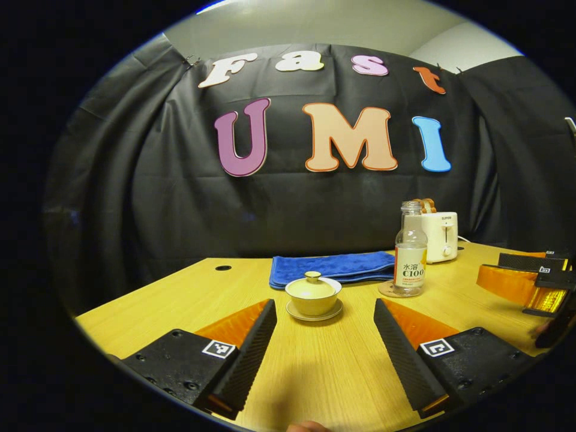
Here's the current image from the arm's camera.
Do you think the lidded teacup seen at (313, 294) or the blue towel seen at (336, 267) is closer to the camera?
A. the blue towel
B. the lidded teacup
B

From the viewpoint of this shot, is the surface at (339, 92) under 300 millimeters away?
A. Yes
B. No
B

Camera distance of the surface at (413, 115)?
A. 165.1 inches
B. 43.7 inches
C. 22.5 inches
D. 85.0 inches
C

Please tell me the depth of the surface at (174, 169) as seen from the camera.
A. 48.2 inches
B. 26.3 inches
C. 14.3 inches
B

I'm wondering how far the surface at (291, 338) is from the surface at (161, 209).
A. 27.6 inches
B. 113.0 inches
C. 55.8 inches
A

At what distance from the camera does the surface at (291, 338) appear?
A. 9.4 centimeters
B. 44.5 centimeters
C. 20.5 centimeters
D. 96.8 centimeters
C

